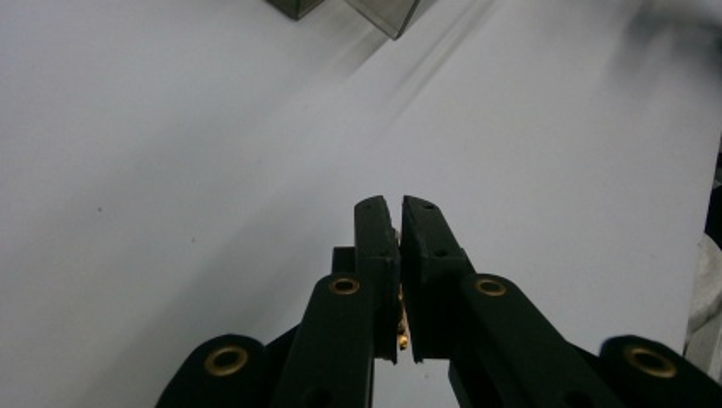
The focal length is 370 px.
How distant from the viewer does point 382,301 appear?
3.08 inches

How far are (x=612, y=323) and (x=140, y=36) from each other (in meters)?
0.318

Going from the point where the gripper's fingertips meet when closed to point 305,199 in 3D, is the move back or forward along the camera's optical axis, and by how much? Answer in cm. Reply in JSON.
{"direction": "forward", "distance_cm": 8.3}

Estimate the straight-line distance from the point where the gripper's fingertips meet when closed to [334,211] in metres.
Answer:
0.088

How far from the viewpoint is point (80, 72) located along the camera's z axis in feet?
0.625

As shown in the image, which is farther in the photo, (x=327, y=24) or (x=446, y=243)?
(x=327, y=24)

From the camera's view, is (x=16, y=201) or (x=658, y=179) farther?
(x=658, y=179)

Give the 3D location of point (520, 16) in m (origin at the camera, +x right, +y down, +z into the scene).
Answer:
(0.130, -0.154, 0.300)

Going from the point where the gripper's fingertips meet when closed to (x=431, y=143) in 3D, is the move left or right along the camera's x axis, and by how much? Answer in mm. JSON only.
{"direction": "right", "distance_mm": 34}

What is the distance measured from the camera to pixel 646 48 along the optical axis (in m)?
0.327

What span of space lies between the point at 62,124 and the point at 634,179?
1.160ft

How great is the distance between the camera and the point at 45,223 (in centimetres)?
16.2

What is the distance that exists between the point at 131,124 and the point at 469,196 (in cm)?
18.9

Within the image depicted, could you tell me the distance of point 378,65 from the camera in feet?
0.797

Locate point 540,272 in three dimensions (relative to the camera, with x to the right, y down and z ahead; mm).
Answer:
(106, 40, 217)

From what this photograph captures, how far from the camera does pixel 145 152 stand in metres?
0.184

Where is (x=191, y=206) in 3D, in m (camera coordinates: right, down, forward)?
(-0.083, 0.001, 0.181)

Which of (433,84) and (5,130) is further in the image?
(433,84)

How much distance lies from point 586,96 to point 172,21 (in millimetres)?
295

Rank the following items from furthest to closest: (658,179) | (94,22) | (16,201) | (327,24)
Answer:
1. (658,179)
2. (327,24)
3. (94,22)
4. (16,201)

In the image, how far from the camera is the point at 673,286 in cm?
23.6

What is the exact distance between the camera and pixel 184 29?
21.5 cm

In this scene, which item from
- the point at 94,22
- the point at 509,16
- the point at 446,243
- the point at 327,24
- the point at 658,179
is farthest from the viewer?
the point at 509,16

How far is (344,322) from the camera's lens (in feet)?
0.198

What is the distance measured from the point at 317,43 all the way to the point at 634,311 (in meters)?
0.257

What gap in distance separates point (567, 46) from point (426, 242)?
301 mm

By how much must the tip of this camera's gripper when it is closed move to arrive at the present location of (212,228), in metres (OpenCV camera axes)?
(-0.082, 0.004, 0.066)
